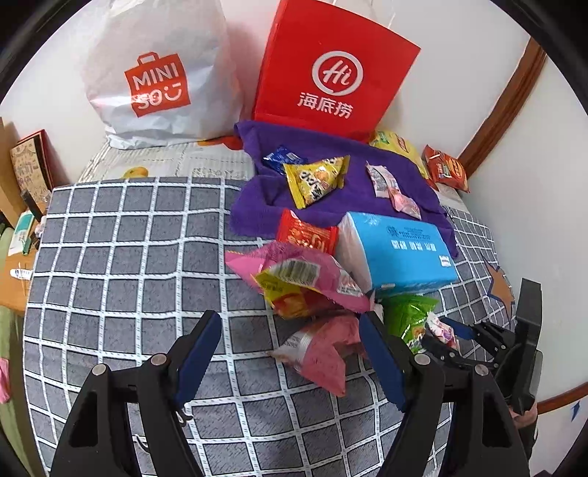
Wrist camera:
**Question:** what depth is the red paper bag at column 330, row 73 at
Answer in a sentence.
**Answer:** The camera sees the red paper bag at column 330, row 73 at a depth of 26.8 centimeters.

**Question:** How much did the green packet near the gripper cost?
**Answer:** The photo doesn't show a price for the green packet, so I can't tell.

**Question:** How far is the spot at pixel column 331, row 424 away from the red paper bag at column 330, row 73? Answer in a sentence.
**Answer:** The Euclidean distance from the spot at pixel column 331, row 424 to the red paper bag at column 330, row 73 measures 45.2 centimeters.

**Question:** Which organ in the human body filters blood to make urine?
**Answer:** The kidney

**Question:** What is the direct line distance between the spot at column 441, row 324 and the purple towel at column 352, row 205? Answer in a sentence.
**Answer:** Going straight from the spot at column 441, row 324 to the purple towel at column 352, row 205 covers 20.6 centimeters.

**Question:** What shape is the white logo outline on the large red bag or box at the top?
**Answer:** A circle

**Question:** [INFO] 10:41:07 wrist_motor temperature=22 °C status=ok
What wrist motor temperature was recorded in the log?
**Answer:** The log recorded a wrist motor temperature of 22 °C.

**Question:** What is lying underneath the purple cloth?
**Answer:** The purple cloth is lying on top of a gray checked cloth.

**Question:** How far is the purple towel at column 352, row 205 from where the picture was taken? Answer in a sentence.
**Answer:** The purple towel at column 352, row 205 has a depth from the camera of 31.7 centimeters.

